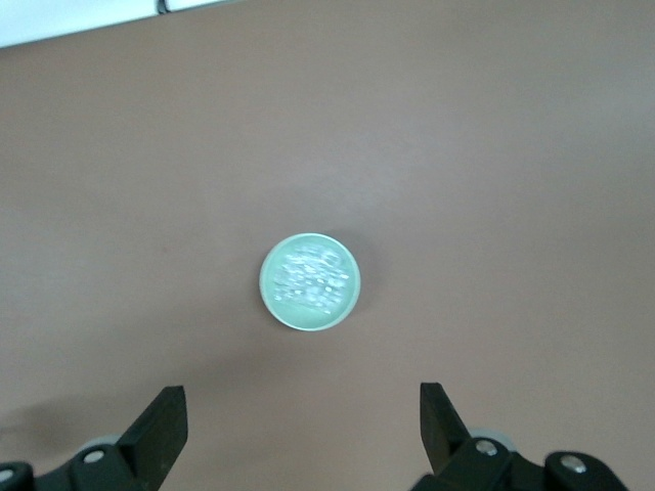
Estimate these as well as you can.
**Question:** depth from camera for the ice at (309, 278)
I need it in inches. Reply in plain English.
**Answer:** Close to 22.5 inches.

**Question:** Set the gripper width for the ice at (309, 278): how wide is it (inches)? Reply in plain English.
**Answer:** My estimate is 3.9 inches.

